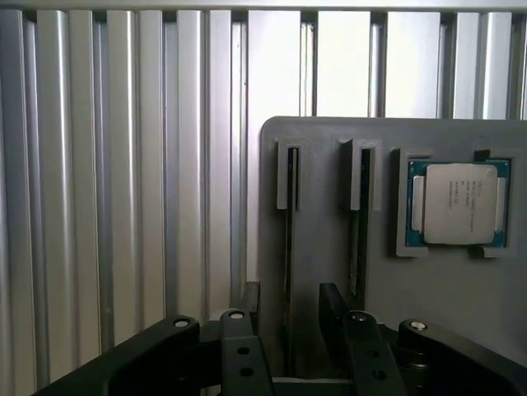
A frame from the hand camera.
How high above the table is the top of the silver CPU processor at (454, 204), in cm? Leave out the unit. 2.2
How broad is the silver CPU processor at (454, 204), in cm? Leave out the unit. 4.6
